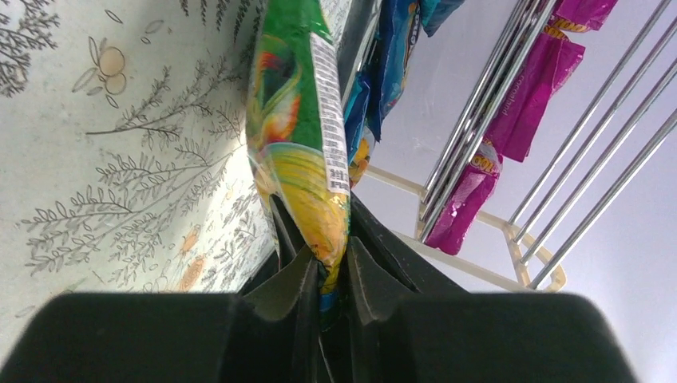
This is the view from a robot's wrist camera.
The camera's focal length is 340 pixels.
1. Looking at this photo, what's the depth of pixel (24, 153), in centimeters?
Around 9.6 cm.
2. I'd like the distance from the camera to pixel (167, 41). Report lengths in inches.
It's roughly 5.2 in from the lens.
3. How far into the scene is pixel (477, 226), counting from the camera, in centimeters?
63.2 cm, roughly.
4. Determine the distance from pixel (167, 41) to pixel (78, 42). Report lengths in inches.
Looks like 1.5 in.
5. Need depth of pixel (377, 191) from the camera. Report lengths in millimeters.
The depth is 607 mm.
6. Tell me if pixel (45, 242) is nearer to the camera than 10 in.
yes
